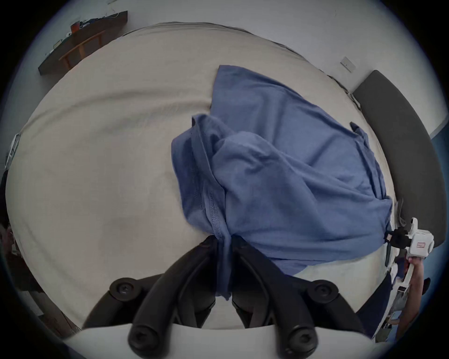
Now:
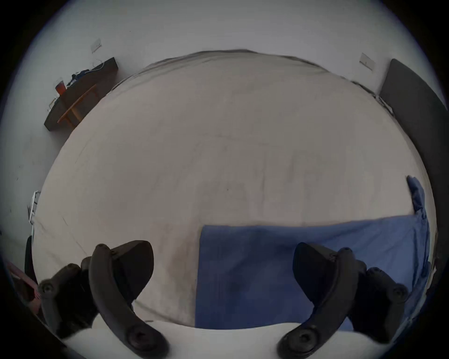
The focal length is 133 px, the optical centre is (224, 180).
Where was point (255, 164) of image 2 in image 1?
[243, 63]
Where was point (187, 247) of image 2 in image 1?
[215, 69]
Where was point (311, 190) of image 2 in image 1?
[267, 75]
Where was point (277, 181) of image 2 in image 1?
[252, 68]
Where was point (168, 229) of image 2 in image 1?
[206, 65]
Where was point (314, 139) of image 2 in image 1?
[273, 68]
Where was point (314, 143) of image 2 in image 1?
[273, 69]
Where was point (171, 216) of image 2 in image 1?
[207, 63]
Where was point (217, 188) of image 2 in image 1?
[228, 62]
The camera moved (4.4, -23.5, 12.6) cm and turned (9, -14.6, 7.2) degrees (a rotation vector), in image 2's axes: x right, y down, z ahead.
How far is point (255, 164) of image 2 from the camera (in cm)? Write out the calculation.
Match in image 1: (243, 63)
Lens distortion: too large to triangulate
Estimated depth ≈ 13.9 cm
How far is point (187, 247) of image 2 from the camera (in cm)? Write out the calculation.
Match in image 1: (215, 69)
Lens distortion: too large to triangulate
Estimated depth ≈ 10.2 cm
